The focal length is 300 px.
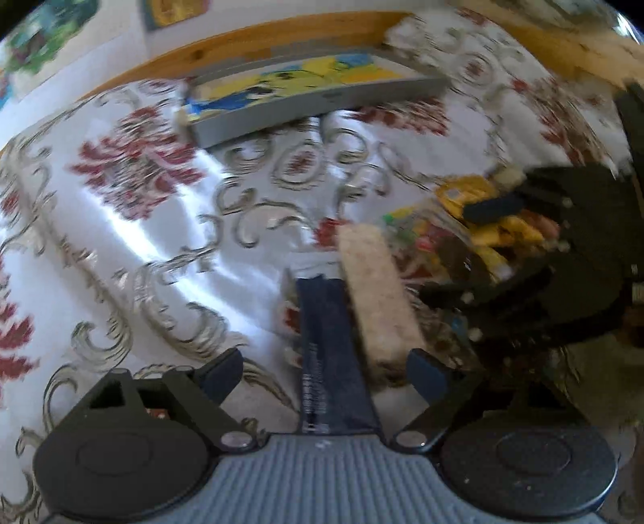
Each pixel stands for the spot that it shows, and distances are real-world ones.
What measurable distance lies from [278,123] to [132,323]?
271 millimetres

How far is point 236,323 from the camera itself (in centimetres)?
18.2

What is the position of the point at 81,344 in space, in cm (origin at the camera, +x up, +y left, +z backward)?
(-5.0, 18.7, -16.9)

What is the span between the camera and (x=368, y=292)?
187 millimetres

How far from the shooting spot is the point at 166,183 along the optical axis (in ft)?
0.87

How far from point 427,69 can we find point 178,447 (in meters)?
0.51

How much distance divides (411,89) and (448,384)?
379 mm

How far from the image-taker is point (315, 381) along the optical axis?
160 mm

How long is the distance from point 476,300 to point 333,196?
16.6 cm

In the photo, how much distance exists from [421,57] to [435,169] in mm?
249

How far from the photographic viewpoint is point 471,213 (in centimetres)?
19.9

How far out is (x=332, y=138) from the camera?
30.8 centimetres

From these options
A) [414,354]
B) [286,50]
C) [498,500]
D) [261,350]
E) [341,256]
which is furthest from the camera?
[286,50]

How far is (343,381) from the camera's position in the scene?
163mm

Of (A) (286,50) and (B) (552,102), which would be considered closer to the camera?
(B) (552,102)

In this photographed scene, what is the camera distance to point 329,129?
1.045 ft

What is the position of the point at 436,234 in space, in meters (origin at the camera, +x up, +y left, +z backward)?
(0.035, -0.087, -0.220)

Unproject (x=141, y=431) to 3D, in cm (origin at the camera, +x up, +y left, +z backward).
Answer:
(-3.6, 4.4, -5.5)

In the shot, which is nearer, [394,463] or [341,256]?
[394,463]

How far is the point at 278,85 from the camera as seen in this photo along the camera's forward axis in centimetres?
41.3

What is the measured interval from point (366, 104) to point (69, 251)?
0.37 m

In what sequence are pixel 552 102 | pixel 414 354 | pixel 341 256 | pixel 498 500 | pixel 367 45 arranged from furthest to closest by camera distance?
pixel 367 45
pixel 552 102
pixel 341 256
pixel 414 354
pixel 498 500

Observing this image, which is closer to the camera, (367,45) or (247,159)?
(247,159)
